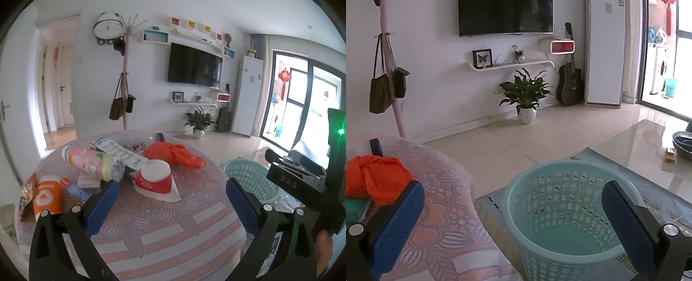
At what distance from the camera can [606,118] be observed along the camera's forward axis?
2.275 m

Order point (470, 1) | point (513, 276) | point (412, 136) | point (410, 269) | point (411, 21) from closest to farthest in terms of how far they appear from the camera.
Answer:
point (410, 269), point (513, 276), point (411, 21), point (470, 1), point (412, 136)

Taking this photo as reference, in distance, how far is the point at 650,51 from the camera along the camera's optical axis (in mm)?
2604

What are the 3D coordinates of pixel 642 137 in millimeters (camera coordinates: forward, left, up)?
(1080, -688, 5)

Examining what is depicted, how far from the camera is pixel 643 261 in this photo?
0.064 metres

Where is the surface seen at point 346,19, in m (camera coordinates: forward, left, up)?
(1.048, 1.294, 0.869)

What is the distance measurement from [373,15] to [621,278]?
1988mm

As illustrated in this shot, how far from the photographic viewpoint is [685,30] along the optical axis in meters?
2.615

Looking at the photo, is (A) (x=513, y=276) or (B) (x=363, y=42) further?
(B) (x=363, y=42)

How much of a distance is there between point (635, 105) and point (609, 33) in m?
1.068

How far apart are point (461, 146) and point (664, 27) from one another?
3.933 metres

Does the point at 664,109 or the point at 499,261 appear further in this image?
the point at 664,109

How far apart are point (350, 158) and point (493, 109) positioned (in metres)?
1.899

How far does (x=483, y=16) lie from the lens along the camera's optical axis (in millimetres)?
1662

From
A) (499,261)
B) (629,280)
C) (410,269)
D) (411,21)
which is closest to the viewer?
(410,269)

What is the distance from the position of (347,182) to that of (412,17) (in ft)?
5.405

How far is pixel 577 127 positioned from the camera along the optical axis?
2094mm

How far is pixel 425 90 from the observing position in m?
1.687

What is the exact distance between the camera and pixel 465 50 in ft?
5.751

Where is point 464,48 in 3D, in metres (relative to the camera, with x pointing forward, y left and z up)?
(1.733, 0.474, 0.797)

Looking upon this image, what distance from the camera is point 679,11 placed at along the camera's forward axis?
101.66 inches

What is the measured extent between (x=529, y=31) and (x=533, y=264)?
210.5cm
